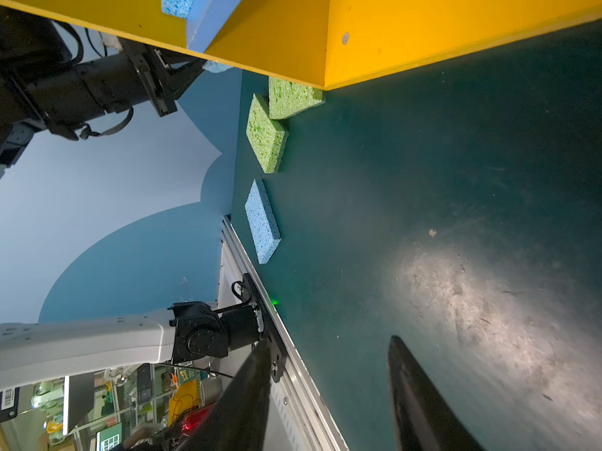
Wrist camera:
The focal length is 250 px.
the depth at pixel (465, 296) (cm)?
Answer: About 16.6 cm.
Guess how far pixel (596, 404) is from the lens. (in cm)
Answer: About 11.6 cm.
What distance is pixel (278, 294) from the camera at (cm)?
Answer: About 43.9 cm.
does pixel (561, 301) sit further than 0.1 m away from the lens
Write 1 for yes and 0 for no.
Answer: 1
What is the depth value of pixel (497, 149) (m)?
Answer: About 0.140 m.
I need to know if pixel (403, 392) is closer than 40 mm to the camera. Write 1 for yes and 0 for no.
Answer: 0
